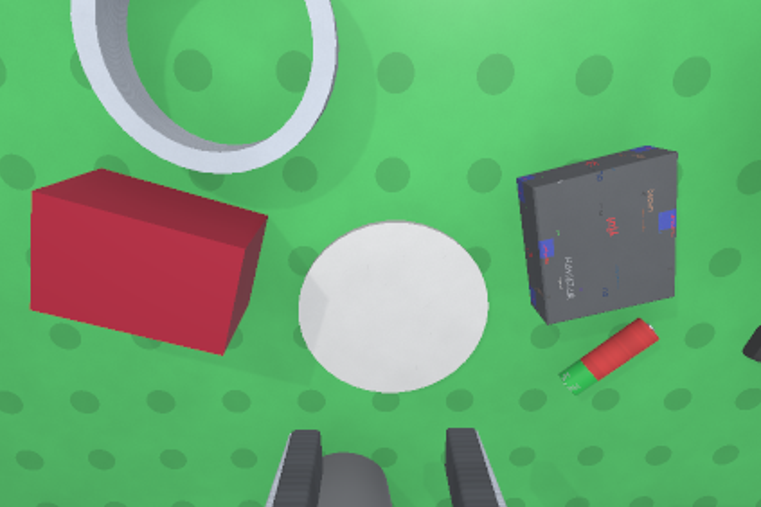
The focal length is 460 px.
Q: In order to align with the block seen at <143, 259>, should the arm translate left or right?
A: Left
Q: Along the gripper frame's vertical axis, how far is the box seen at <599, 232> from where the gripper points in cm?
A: Up 6.0 centimetres
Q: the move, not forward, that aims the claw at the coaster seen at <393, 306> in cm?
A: Right 0.6 centimetres / up 1.7 centimetres
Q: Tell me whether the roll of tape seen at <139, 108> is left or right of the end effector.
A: Left
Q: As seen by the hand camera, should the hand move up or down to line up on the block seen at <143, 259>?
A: Up
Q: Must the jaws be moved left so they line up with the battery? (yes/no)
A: No
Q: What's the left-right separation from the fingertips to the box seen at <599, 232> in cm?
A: Right 9.2 centimetres
